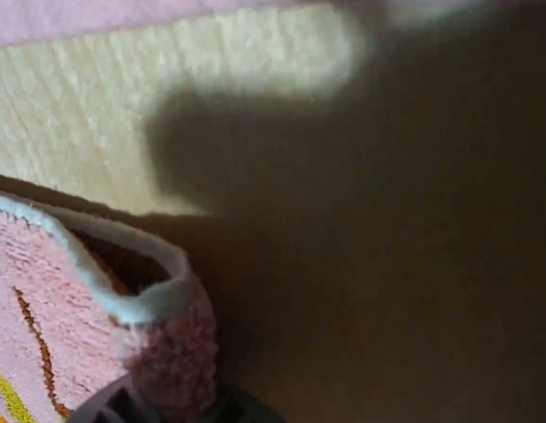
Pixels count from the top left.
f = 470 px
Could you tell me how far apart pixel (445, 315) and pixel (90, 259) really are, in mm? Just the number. 74
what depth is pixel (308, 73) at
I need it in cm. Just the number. 6.5
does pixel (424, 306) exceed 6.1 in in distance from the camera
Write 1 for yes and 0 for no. 0
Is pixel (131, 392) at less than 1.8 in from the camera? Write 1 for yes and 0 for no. 0
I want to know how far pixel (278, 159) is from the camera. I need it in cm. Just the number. 7.4
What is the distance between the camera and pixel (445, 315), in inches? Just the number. 2.8
